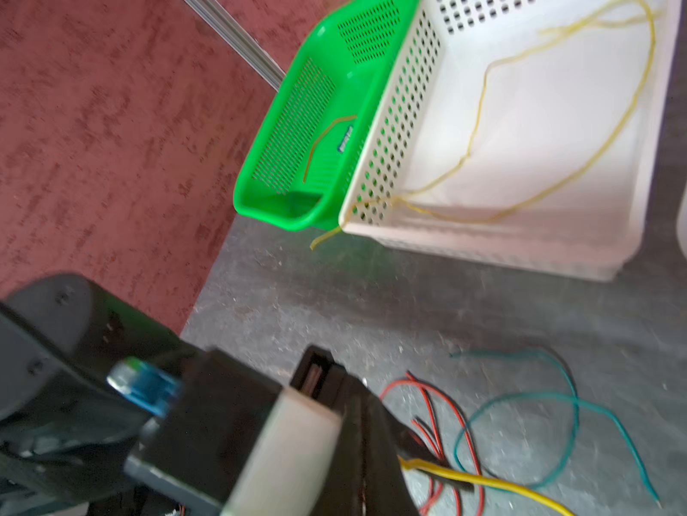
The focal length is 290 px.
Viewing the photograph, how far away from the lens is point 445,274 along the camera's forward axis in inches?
12.43

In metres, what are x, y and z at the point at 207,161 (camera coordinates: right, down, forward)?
(-0.321, -0.214, 0.702)

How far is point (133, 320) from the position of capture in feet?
0.440

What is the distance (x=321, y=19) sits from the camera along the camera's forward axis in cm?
54.2

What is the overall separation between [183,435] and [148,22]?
2.545 ft

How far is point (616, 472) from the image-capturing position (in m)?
0.189

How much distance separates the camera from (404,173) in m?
0.393

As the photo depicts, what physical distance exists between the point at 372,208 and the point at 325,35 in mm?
370

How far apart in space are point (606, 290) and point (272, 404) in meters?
0.272

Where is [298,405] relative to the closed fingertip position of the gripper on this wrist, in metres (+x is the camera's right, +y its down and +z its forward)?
(-0.018, -0.012, -0.017)

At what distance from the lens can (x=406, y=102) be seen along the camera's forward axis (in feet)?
1.246

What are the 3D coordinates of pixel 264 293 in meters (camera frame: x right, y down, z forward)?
(-0.140, 0.059, 0.530)

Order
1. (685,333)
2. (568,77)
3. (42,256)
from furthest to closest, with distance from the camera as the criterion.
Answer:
(42,256)
(568,77)
(685,333)

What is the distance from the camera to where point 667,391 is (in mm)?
185

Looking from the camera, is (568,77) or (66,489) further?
(568,77)

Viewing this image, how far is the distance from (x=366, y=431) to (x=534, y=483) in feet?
0.747

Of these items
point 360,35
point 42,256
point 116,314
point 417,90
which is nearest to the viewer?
point 116,314

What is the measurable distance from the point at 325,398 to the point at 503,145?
314 mm

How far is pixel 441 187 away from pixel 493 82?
0.467 feet

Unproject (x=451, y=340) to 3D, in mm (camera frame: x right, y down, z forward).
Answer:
(110, 78, 289)

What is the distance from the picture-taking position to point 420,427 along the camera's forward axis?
278mm

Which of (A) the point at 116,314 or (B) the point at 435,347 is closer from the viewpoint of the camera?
(A) the point at 116,314

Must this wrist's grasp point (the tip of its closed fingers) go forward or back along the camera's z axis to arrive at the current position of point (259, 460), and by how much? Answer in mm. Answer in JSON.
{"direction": "back", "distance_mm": 25}

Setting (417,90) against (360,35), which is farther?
(360,35)

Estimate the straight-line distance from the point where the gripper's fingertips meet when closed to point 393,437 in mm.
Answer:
62

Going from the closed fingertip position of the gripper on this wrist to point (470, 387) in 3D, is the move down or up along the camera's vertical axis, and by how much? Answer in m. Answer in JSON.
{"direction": "down", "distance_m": 0.063}

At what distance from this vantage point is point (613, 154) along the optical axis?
0.243 metres
